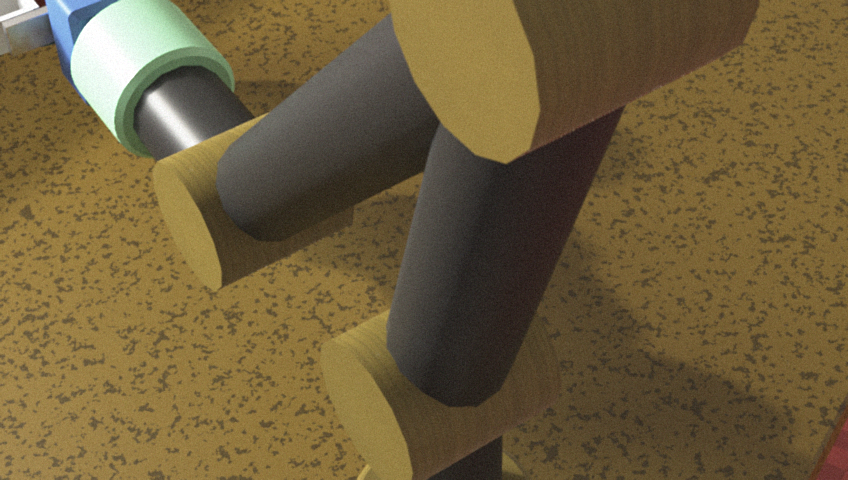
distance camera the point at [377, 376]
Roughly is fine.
48 cm.

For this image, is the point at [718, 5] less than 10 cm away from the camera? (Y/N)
N.

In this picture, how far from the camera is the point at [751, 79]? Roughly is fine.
83 cm.

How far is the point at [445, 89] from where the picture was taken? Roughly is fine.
34 cm.

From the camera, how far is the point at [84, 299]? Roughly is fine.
72 cm.

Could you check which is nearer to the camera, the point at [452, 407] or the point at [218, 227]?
The point at [452, 407].

